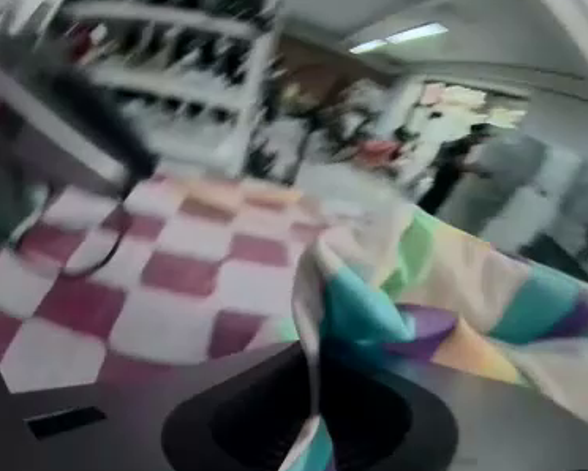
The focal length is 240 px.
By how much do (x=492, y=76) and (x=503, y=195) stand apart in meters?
2.216

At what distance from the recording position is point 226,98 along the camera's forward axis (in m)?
1.198

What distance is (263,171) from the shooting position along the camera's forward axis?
2.831 meters

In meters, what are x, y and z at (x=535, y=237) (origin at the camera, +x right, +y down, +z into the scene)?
(2.431, 0.052, 1.735)

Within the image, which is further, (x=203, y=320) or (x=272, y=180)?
(x=272, y=180)

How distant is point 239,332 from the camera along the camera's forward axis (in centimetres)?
22.7

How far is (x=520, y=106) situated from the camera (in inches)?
93.10

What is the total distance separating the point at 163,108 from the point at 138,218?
196.9 cm

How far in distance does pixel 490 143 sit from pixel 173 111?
140.81 inches

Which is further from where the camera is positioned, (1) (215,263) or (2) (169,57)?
(2) (169,57)

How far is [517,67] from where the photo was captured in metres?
2.094

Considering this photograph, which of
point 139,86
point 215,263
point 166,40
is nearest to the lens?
point 215,263

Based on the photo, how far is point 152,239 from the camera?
0.930 ft

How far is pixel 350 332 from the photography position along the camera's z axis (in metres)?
0.073

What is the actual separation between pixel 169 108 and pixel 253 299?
2087 millimetres

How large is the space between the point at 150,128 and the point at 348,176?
3068 millimetres

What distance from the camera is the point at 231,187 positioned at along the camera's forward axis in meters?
0.443

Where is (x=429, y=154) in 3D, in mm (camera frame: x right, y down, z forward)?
(2551, -1547, 3950)

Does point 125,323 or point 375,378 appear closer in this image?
point 375,378

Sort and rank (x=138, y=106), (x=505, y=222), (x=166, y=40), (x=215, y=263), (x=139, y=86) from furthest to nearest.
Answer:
1. (x=505, y=222)
2. (x=138, y=106)
3. (x=166, y=40)
4. (x=139, y=86)
5. (x=215, y=263)

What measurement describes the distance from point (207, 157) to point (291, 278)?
4.413ft

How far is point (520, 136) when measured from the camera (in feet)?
6.376

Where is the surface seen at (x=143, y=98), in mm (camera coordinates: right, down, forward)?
(-1308, -1138, 1699)
